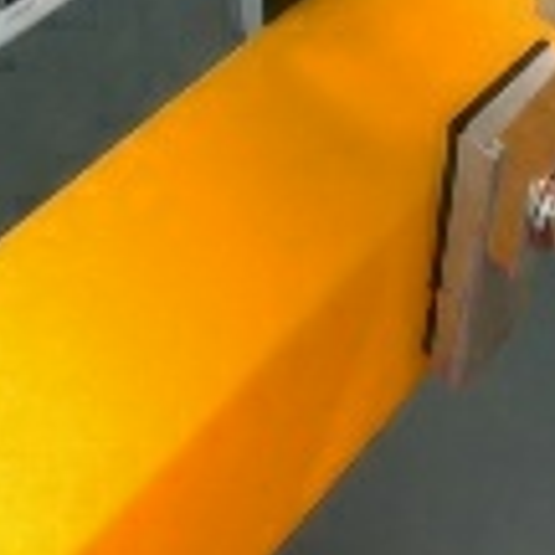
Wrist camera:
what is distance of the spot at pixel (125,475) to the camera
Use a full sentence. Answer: The camera sees the spot at pixel (125,475) at a depth of 4.0 in.
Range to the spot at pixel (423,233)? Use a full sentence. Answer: The spot at pixel (423,233) has a depth from the camera of 5.2 in.
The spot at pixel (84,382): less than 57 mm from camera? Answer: No.
